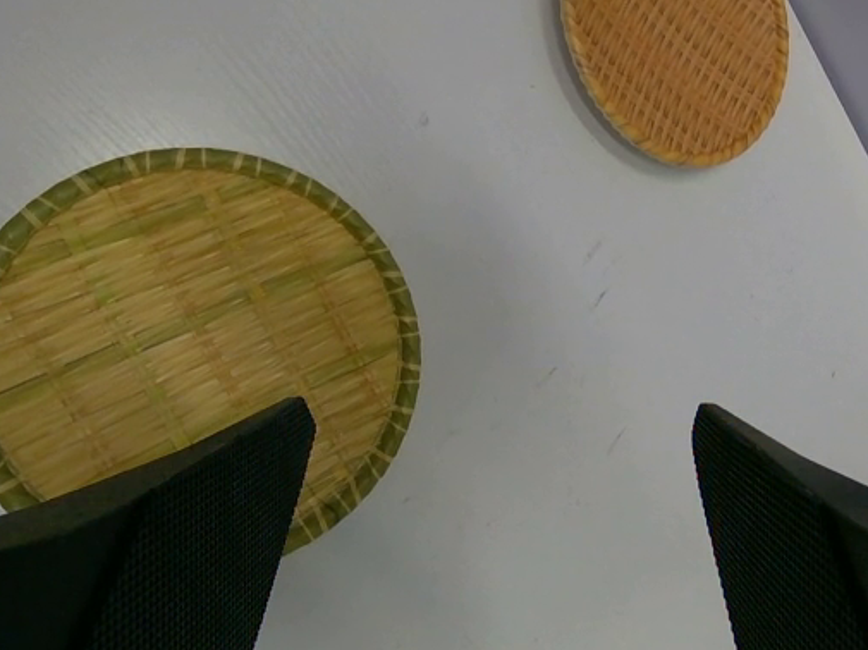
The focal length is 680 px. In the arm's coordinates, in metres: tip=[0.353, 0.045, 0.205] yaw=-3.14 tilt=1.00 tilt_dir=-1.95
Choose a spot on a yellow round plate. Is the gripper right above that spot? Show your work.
Yellow round plate: at (184, 344)
Spot straight below the gripper: (313, 374)
Gap right in the picture ≈ -0.054 m
Gap up in the picture ≈ 0.013 m
Picture right, in the arm's axes = (cos(yaw), sin(yaw)) = (cos(-3.14), sin(-3.14)) = (-1.000, -0.002)
Picture up, in the arm's axes = (-sin(yaw), cos(yaw)) = (0.002, -1.000)
Move = gap right × picture right + gap up × picture up = -0.054 × (-1.000, -0.002) + 0.013 × (0.002, -1.000) = (0.054, -0.013) m
New position = tip + move = (0.353, 0.045) + (0.054, -0.013) = (0.407, 0.032) m
Length of the move = √(0.054² + (-0.013)²) = 0.056 m
Lined up (within 0.02 m)? 0.056 ≥ 0.02, so no
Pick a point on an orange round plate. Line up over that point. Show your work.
Orange round plate: at (674, 26)
Spot straight below the gripper: (313, 374)
Gap right in the picture ≈ 0.209 m
Gap up in the picture ≈ 0.212 m
Picture right, in the arm's axes = (cos(yaw), sin(yaw)) = (cos(-3.14), sin(-3.14)) = (-1.000, -0.002)
Picture up, in the arm's axes = (-sin(yaw), cos(yaw)) = (0.002, -1.000)
Move = gap right × picture right + gap up × picture up = 0.209 × (-1.000, -0.002) + 0.212 × (0.002, -1.000) = (-0.209, -0.212) m
New position = tip + move = (0.353, 0.045) + (-0.209, -0.212) = (0.144, -0.167) m
Length of the move = √((-0.209)² + (-0.212)²) = 0.298 m
Lined up before the move (within 0.02 m)? 0.298 ≥ 0.02, so no
